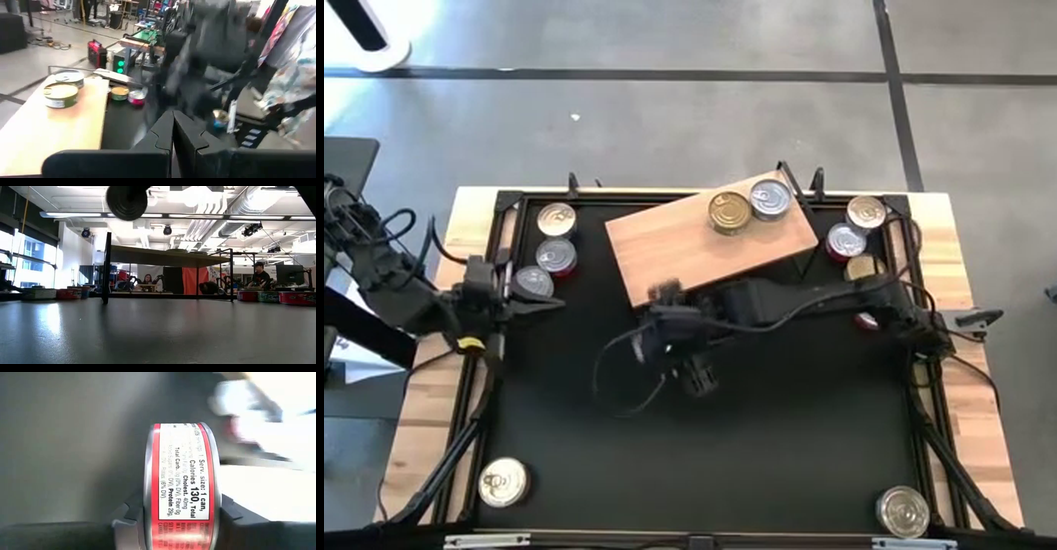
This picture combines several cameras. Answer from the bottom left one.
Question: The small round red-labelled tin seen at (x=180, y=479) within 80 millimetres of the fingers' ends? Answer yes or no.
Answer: Yes.

